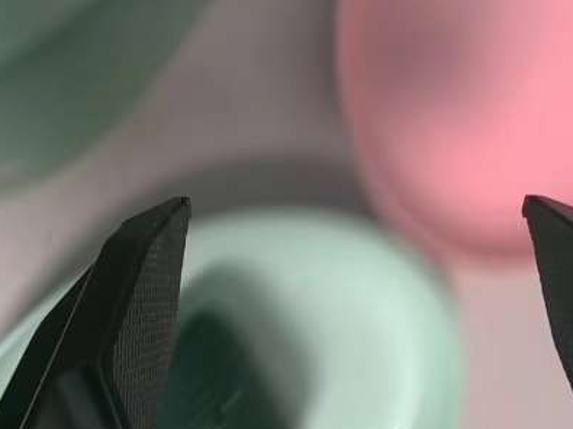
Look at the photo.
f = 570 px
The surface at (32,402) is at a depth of 74 millimeters.
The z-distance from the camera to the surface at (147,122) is 179 millimeters.
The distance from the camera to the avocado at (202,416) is 213 millimeters.
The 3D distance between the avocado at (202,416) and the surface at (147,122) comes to 108 millimeters.
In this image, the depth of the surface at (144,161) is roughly 182 millimeters.
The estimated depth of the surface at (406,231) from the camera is 221 millimeters.
